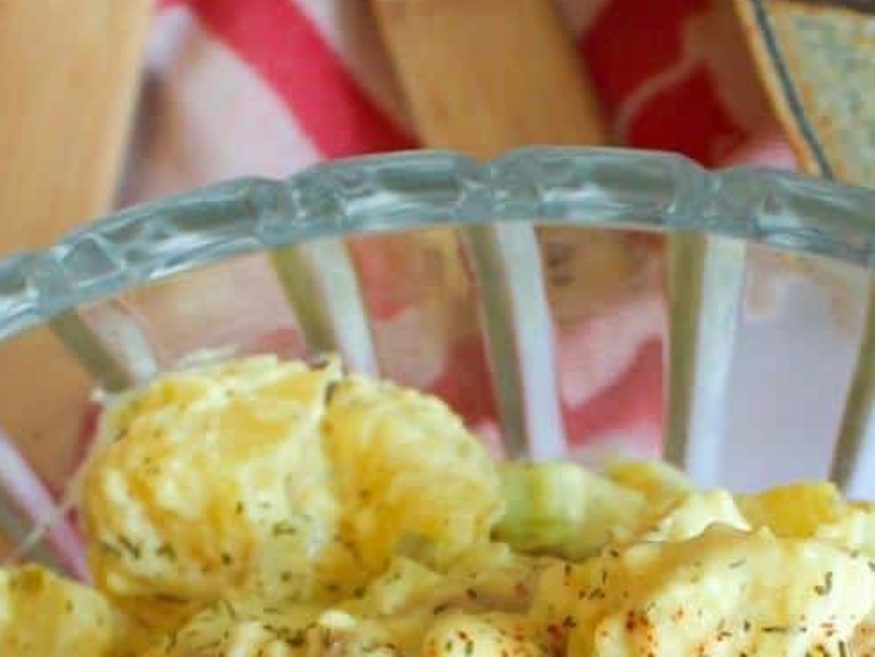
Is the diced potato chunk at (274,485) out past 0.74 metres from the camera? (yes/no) no
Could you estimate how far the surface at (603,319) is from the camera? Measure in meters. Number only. 0.545
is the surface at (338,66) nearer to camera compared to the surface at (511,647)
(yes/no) no
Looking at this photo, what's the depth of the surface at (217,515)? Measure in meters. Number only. 0.489
